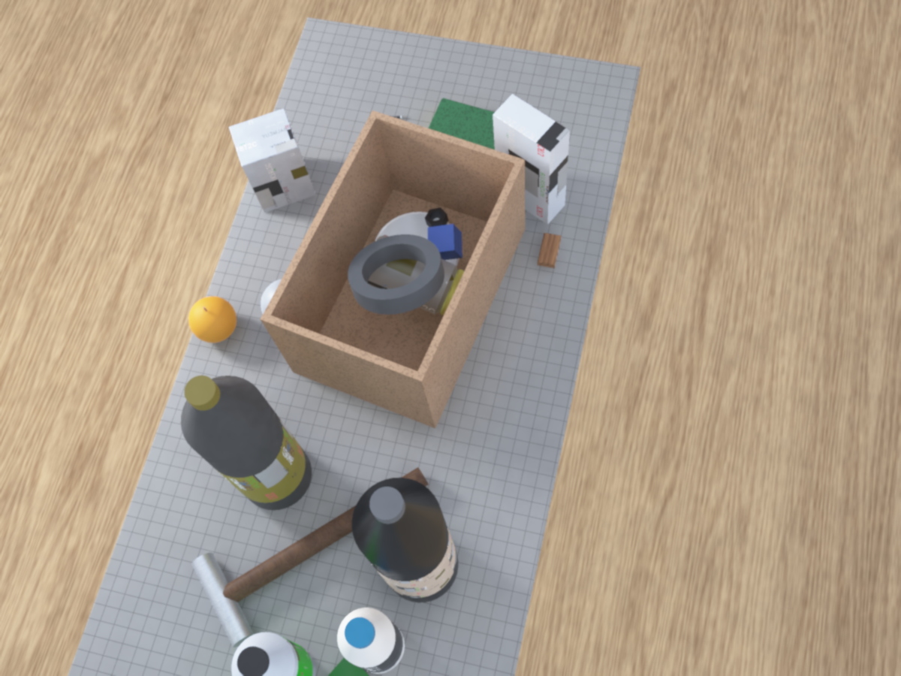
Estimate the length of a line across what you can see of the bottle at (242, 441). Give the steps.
Actual size ~ 8.4 cm
Endpoints: (215, 468), (274, 410)
Size in pixels = sqrt((274 - 215)**2 + (468 - 410)**2) = 83 px
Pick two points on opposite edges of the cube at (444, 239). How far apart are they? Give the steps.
Actual size ~ 4.2 cm
Endpoints: (443, 225), (447, 259)
Size in pixels = sqrt((447 - 443)**2 + (259 - 225)**2) = 34 px
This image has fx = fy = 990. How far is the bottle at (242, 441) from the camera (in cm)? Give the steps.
Depth = focal length * actual size / size in pixels = 990 * 8.4 / 83 = 100.2 cm
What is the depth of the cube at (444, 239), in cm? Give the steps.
Depth = focal length * actual size / size in pixels = 990 * 4.2 / 34 = 122.3 cm
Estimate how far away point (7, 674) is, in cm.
198.1
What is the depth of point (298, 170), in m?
1.312
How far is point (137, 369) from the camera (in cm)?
221.7
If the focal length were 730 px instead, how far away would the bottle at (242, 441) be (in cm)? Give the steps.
Depth = focal length * actual size / size in pixels = 730 * 8.4 / 83 = 73.9 cm
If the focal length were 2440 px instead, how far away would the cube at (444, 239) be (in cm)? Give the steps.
Depth = focal length * actual size / size in pixels = 2440 * 4.2 / 34 = 301.4 cm
